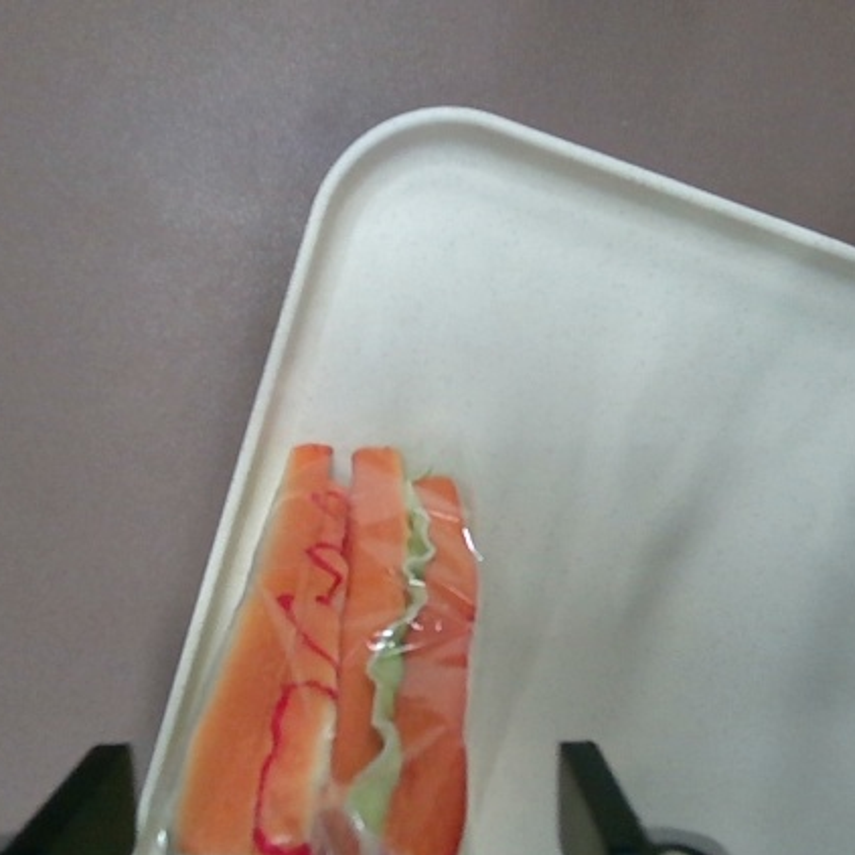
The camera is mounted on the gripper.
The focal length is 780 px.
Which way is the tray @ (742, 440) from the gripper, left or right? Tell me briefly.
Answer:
For the tray, it's right.
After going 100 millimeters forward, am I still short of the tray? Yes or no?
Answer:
No
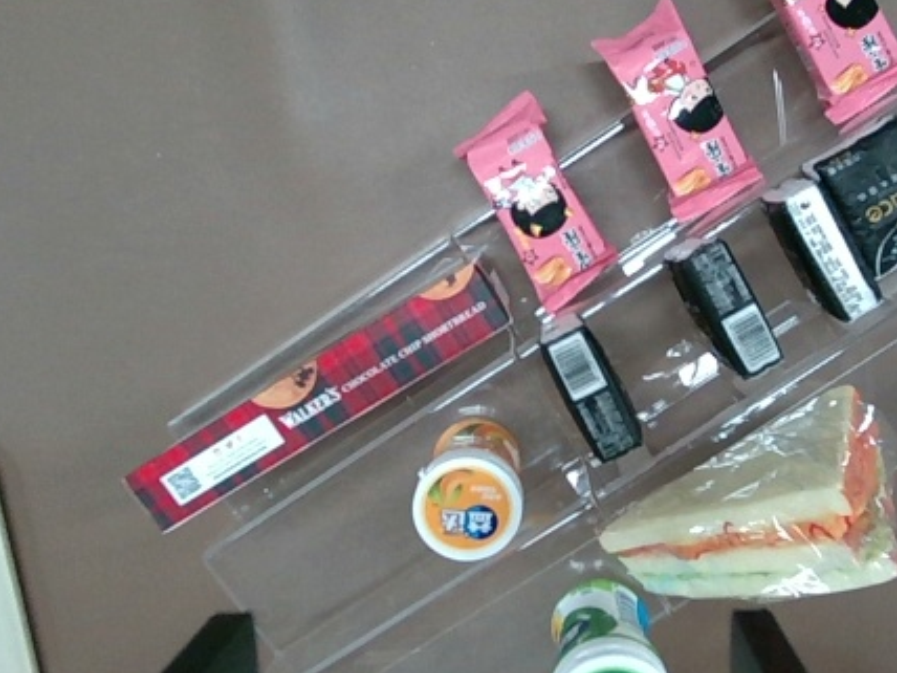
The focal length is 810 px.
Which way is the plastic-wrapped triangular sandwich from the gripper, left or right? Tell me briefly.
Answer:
For the plastic-wrapped triangular sandwich, it's right.
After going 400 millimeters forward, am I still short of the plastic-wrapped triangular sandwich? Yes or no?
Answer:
No
